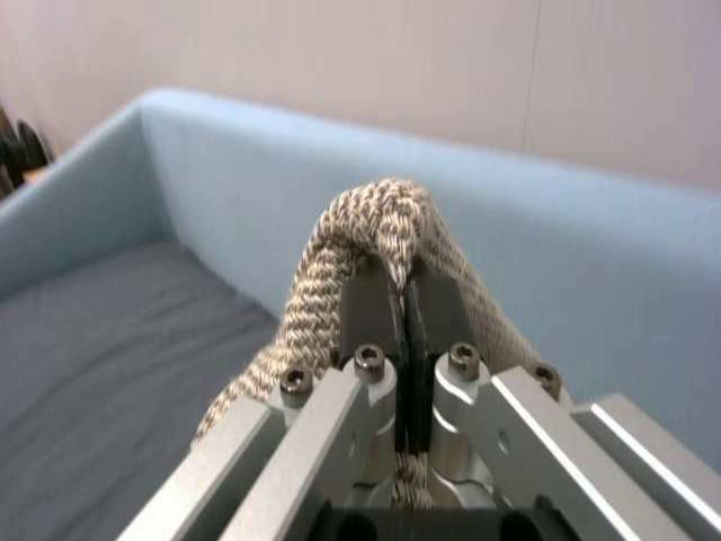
How far away from the viewer does pixel (x=534, y=327) sit?
Depth: 49.1 cm.
Compute the depth of pixel (x=586, y=388) in camera coordinates.
The camera is 46.3 cm from pixel (x=586, y=388).
How much is the distance from pixel (x=534, y=327) to pixel (x=586, y=388)?
Estimated: 8.2 cm.
